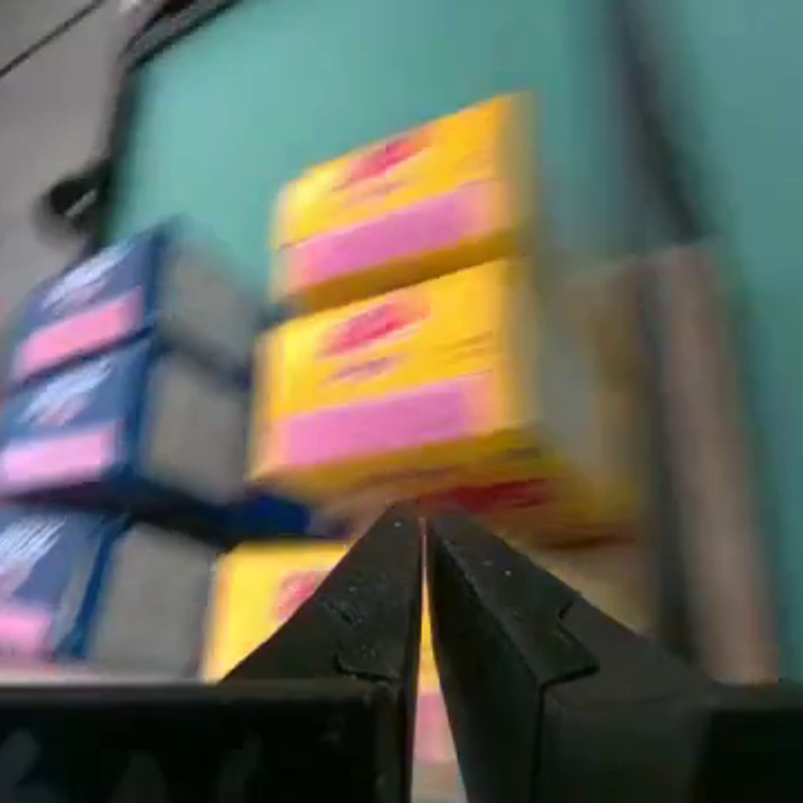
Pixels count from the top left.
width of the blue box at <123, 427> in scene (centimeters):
5
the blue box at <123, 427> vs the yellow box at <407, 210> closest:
yellow box
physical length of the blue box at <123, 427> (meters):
0.08
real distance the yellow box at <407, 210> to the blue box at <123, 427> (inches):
4
